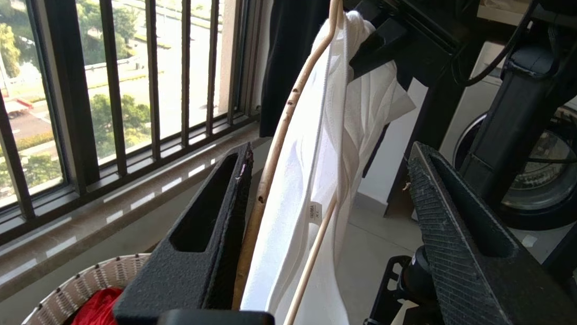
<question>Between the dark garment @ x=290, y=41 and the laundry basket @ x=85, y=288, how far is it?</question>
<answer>0.719 metres</answer>
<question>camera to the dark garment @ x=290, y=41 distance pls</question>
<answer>0.814 metres</answer>
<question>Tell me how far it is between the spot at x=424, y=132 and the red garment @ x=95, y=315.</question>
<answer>1.327 metres</answer>
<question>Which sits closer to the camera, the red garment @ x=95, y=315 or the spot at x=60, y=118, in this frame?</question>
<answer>The red garment @ x=95, y=315</answer>
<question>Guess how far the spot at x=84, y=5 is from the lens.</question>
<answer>0.859 metres</answer>
